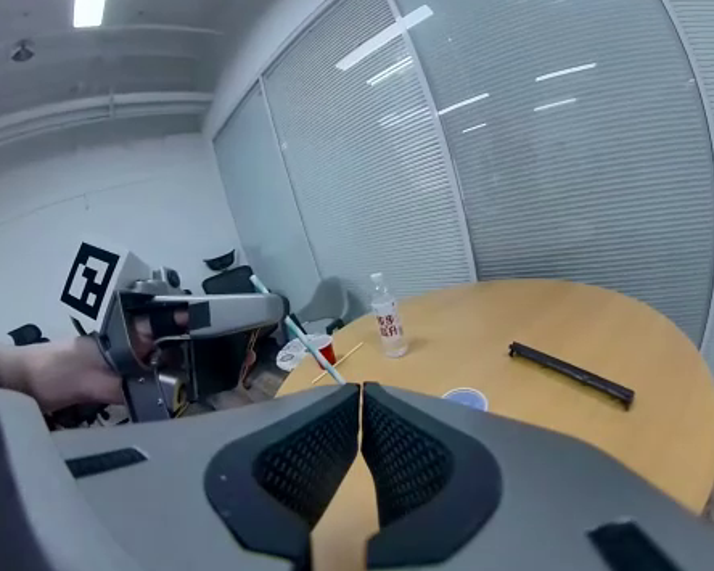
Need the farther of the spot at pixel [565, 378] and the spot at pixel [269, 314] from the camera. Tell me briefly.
I'd go with the spot at pixel [565, 378].
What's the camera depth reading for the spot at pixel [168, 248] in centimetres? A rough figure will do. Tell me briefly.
The spot at pixel [168, 248] sits about 203 centimetres away.
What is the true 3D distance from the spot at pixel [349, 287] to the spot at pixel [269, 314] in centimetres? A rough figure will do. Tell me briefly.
I'd say 144 centimetres.
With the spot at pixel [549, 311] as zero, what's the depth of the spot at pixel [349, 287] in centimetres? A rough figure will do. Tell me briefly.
The gap is 107 centimetres.
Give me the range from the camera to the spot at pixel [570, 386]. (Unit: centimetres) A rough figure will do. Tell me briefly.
It's about 33 centimetres away.
